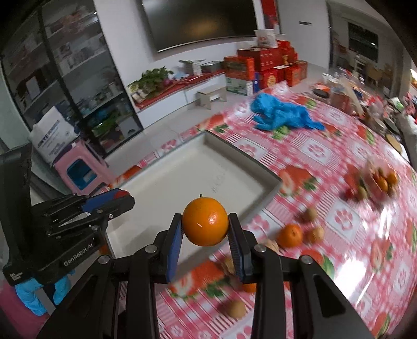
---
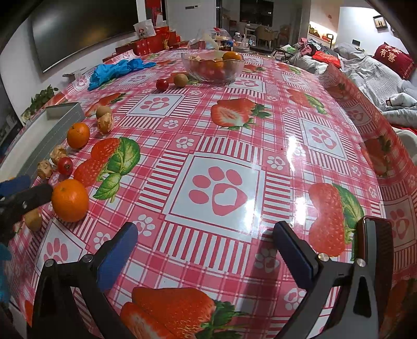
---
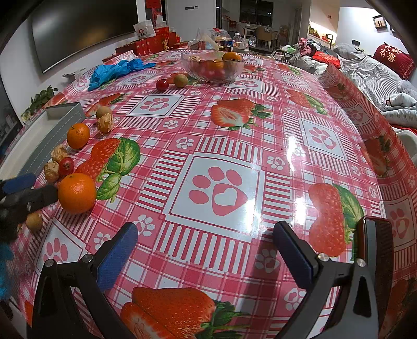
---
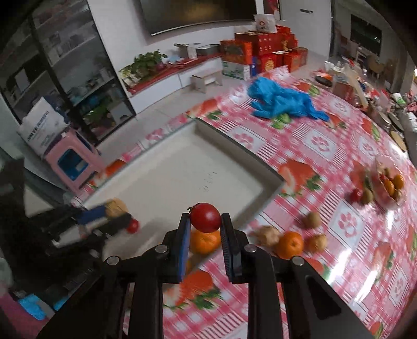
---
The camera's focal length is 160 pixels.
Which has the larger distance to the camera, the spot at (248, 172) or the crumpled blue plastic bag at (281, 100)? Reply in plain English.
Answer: I think the crumpled blue plastic bag at (281, 100).
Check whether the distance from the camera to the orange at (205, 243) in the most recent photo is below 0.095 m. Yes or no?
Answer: No.
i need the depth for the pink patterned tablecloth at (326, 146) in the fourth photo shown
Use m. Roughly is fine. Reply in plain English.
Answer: Roughly 0.26 m.
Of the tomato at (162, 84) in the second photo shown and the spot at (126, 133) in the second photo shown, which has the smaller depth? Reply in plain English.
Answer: The spot at (126, 133) in the second photo shown is in front.
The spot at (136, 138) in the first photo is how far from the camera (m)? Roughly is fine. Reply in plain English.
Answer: It's 1.47 m away.
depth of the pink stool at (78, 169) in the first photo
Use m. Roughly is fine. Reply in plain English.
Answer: Estimated at 1.02 m.
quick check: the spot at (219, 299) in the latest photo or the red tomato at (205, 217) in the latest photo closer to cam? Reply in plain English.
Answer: The red tomato at (205, 217) in the latest photo.
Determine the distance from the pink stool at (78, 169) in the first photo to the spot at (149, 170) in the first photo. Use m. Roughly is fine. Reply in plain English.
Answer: About 1.17 m apart.
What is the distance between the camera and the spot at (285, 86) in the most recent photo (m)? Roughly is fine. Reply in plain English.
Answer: It's roughly 0.41 m from the lens.
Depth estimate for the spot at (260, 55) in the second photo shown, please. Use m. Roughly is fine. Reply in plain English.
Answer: Close to 0.51 m.
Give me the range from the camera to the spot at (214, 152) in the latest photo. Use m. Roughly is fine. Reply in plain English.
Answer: Approximately 0.29 m.
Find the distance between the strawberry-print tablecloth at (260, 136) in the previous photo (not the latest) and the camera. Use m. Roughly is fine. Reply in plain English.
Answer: Depth: 0.17 m.
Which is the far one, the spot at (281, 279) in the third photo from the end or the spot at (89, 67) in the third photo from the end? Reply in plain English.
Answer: Looks like the spot at (89, 67) in the third photo from the end.
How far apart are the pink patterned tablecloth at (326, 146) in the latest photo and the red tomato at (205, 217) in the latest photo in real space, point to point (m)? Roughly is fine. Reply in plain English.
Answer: Around 0.32 m.
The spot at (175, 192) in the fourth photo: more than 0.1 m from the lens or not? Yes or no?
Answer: Yes.
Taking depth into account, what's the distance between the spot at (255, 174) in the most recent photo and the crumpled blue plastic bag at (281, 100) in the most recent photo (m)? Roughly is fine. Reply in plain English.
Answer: About 0.21 m, straight-line.
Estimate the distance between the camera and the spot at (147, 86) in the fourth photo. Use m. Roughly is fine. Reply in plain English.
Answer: I'd estimate 1.23 m.
